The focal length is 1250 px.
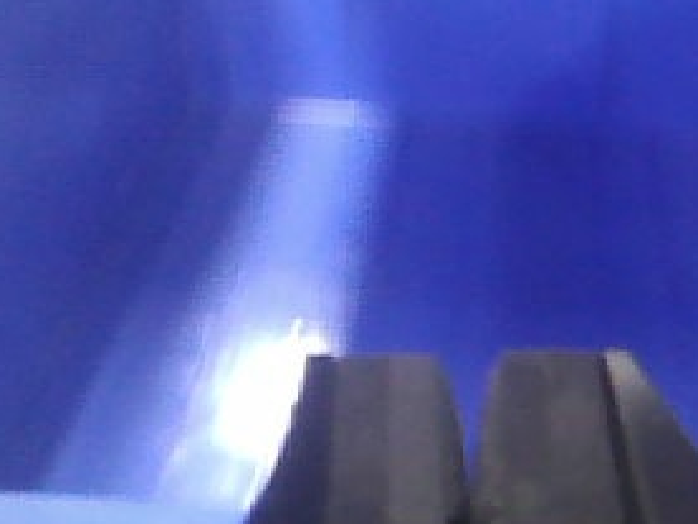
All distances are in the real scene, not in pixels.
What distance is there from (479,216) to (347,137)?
95mm

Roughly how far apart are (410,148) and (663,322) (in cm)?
17.4

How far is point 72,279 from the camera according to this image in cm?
50.2

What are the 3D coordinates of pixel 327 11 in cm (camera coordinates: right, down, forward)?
(-1.2, -12.6, 62.7)

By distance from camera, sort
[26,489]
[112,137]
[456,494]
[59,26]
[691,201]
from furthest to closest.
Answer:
[691,201]
[112,137]
[59,26]
[26,489]
[456,494]

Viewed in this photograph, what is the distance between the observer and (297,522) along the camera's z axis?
0.299 ft

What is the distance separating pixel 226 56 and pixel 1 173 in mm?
232

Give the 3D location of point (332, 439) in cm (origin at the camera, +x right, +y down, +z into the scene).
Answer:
(-0.1, 1.4, 10.0)

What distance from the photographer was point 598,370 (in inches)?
4.27

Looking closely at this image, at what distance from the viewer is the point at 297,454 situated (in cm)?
9.9

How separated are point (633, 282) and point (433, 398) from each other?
441 mm

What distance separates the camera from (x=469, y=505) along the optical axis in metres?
0.093

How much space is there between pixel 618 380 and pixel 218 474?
1.132ft

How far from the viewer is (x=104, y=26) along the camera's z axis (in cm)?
53.0

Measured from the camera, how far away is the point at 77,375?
47.9 centimetres

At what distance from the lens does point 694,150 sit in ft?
2.035

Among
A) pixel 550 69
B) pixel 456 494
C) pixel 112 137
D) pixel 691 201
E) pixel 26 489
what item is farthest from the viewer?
pixel 550 69

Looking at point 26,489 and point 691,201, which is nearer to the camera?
point 26,489

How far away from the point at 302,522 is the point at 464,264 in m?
0.455

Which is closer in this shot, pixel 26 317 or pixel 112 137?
pixel 26 317

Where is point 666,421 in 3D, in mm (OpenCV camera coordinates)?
(25, 13, 100)

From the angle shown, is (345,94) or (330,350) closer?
(330,350)

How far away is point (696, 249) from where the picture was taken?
1.796 feet
